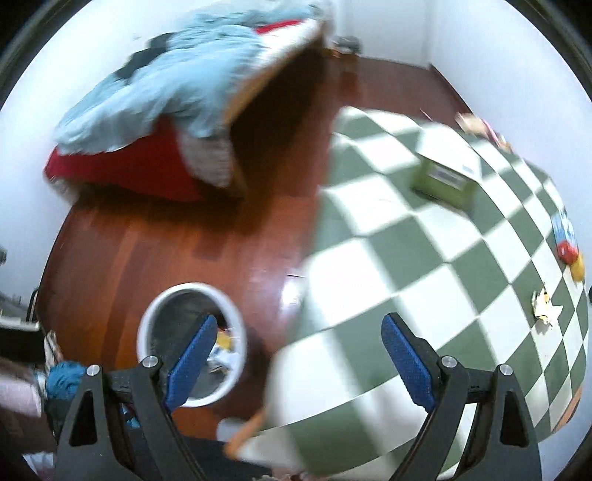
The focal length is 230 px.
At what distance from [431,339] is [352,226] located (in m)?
0.15

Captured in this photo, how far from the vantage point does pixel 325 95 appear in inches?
47.32

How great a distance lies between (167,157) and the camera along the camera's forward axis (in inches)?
23.09

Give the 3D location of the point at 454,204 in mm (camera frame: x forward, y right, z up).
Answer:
(247, 210, 62)

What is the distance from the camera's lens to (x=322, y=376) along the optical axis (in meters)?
0.19

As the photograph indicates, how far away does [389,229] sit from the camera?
248mm

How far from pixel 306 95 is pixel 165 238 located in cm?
118.6

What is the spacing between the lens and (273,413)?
17.9 centimetres

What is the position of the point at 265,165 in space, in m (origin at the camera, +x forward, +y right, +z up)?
(0.928, -0.138, 0.370)

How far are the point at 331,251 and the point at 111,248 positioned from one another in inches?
44.42

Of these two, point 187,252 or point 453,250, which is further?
point 187,252

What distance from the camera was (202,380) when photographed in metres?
0.46

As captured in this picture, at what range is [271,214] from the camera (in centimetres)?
80.8

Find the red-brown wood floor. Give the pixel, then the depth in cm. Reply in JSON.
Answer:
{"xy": [147, 252], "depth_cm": 80.4}

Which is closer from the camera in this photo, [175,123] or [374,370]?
[374,370]

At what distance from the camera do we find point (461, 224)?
0.24 metres

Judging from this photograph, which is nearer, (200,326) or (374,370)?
(200,326)

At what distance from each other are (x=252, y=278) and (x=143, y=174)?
0.59m
